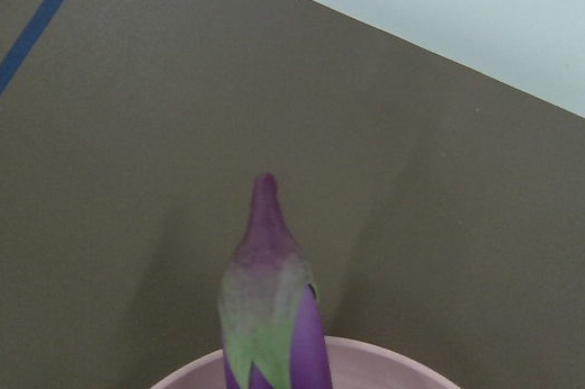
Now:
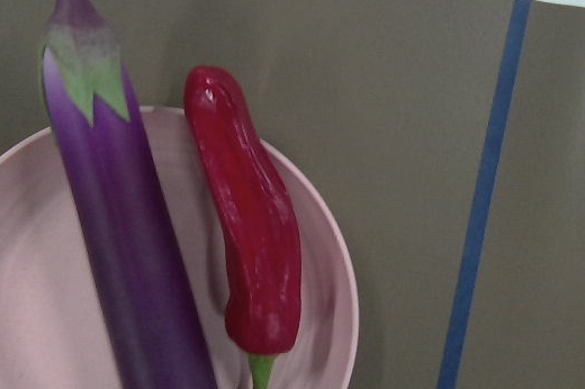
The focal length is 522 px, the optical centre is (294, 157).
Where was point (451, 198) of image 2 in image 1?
out of view
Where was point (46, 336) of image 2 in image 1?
out of view
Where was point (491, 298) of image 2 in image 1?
out of view
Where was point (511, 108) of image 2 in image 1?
out of view
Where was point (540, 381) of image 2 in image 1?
out of view
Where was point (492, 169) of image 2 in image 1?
out of view
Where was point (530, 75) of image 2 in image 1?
out of view
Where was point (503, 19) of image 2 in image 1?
out of view
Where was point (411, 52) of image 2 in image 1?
out of view
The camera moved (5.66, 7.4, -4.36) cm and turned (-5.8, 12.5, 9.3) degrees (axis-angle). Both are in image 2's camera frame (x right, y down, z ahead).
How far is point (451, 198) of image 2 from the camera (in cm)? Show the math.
Match in image 1: out of view, so can't triangulate
Depth by eye ≈ 29.3 cm
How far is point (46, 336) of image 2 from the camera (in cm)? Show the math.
Match in image 1: out of view, so can't triangulate
Depth by eye ≈ 26.0 cm
